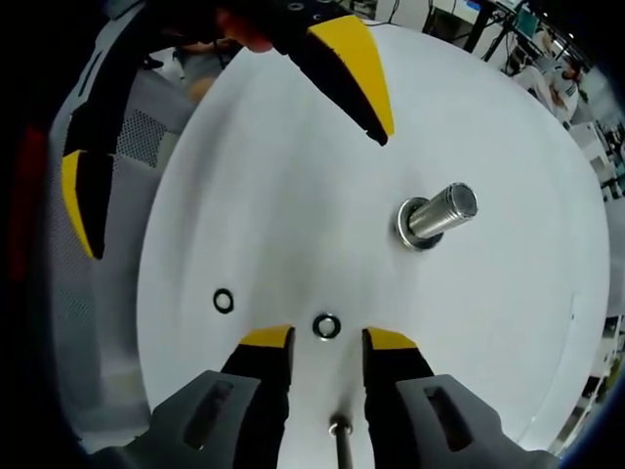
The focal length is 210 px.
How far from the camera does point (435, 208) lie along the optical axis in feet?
0.315

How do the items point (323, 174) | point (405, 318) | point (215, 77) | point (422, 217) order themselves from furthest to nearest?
1. point (215, 77)
2. point (323, 174)
3. point (405, 318)
4. point (422, 217)

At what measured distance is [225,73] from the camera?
0.619 ft

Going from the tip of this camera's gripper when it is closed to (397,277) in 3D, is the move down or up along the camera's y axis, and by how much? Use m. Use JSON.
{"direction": "up", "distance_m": 0.035}

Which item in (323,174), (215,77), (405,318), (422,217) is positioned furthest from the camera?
(215,77)

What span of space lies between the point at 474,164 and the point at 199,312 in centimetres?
28.2

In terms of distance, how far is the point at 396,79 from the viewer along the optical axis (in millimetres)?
174

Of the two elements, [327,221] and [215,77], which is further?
[215,77]

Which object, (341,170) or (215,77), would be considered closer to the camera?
(341,170)

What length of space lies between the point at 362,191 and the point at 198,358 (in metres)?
0.192

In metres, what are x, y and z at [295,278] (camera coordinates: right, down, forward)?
(-0.017, 0.028, 0.141)

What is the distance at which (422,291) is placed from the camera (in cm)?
13.6

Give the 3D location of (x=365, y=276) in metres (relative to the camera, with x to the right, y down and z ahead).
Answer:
(0.032, 0.026, 0.140)

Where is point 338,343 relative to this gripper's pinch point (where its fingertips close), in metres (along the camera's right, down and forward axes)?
(0.009, 0.012, 0.007)

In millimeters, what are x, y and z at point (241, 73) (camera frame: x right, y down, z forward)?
(-98, -208, 185)

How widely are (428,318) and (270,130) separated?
203mm

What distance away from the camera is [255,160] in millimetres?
159

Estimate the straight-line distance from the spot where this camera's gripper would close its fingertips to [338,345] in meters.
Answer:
0.017

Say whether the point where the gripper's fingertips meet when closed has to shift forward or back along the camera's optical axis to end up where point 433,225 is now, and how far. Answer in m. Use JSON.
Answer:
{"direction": "back", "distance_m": 0.020}

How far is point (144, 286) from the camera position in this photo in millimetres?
144

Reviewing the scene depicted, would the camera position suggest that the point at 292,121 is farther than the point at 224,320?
Yes

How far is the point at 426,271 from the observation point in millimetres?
139

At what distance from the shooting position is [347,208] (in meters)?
0.149

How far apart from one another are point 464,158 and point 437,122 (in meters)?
0.046

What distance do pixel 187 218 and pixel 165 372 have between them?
0.516 feet

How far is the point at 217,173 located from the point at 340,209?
0.111 metres

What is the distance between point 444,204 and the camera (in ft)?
0.281
